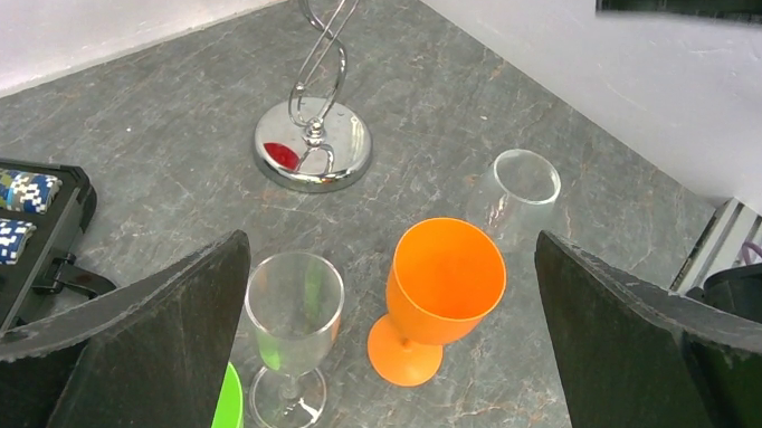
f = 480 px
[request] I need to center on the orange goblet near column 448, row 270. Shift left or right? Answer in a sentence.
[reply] The answer is right.
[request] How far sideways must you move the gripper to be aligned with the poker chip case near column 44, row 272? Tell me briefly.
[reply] Looks like 299 millimeters to the left.
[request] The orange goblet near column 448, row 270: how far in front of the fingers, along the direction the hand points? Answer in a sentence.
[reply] That'd be 117 millimeters.
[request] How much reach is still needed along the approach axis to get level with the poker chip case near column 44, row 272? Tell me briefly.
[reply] Around 120 millimeters forward.
